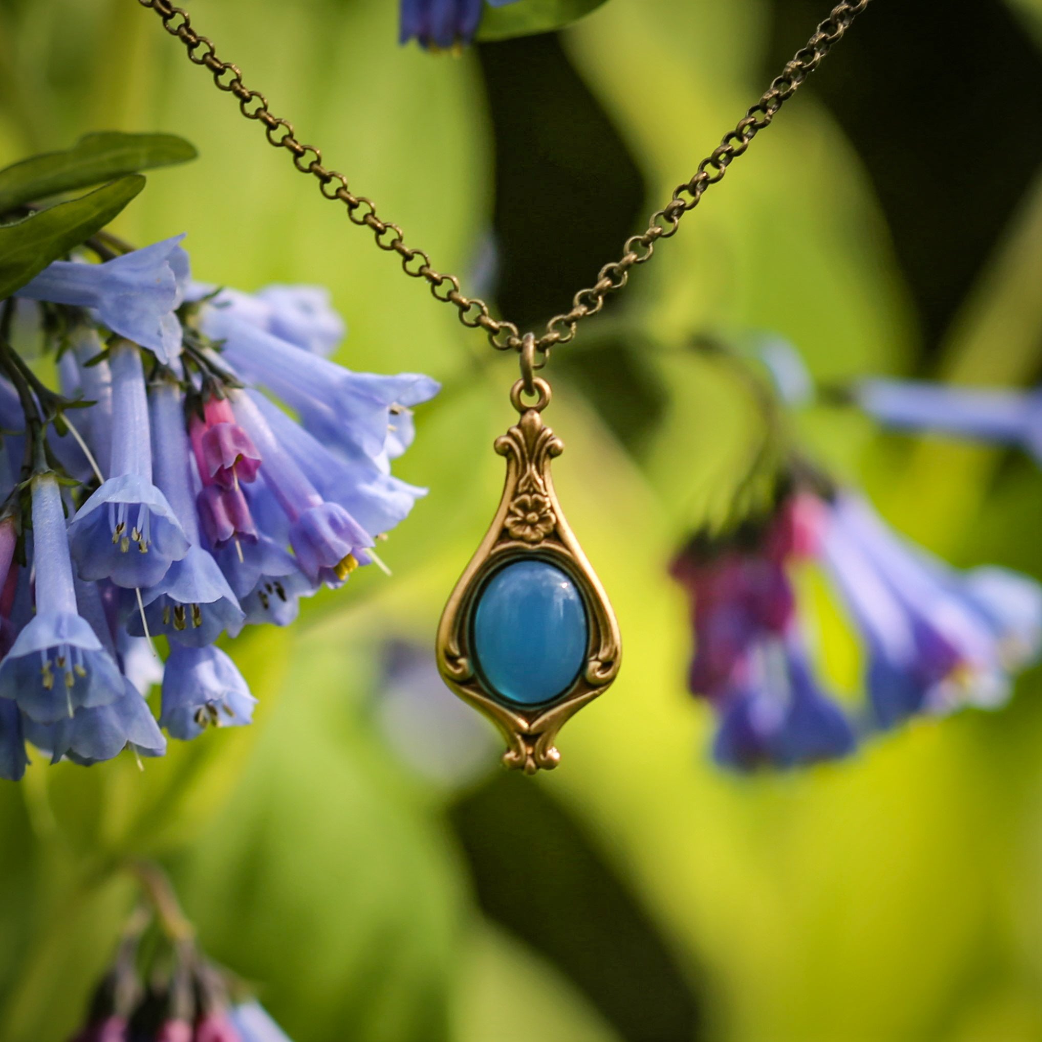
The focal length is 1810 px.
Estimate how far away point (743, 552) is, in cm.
17.3
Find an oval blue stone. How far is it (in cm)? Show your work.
Location: (530, 633)
Endpoints: (528, 705), (532, 560)
Size in pixels = sqrt((532 - 528)^2 + (705 - 560)^2) = 145 px
Real size ≈ 1.0 cm
Distance = focal length * real size / size in pixels = 1810 * 1.0 / 145 = 12.5 cm
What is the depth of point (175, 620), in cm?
11.8
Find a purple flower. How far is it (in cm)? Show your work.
Location: (195, 572)
Endpoints: (164, 384), (195, 645)
Size in pixels = sqrt((195 - 164)^2 + (645 - 384)^2) = 263 px
Real size ≈ 1.7 cm
Distance = focal length * real size / size in pixels = 1810 * 1.7 / 263 = 11.7 cm
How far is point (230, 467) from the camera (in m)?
0.120
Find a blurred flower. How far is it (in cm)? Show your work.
Location: (760, 641)
Endpoints: (745, 524), (778, 766)
Size in pixels = sqrt((778 - 745)^2 + (766 - 524)^2) = 244 px
Real size ≈ 2.3 cm
Distance = focal length * real size / size in pixels = 1810 * 2.3 / 244 = 17.1 cm
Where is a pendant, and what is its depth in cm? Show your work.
Location: (527, 605)
Endpoints: (524, 361), (527, 771)
Size in pixels = sqrt((527 - 524)^2 + (771 - 361)^2) = 410 px
Real size ≈ 3.0 cm
Distance = focal length * real size / size in pixels = 1810 * 3.0 / 410 = 13.2 cm
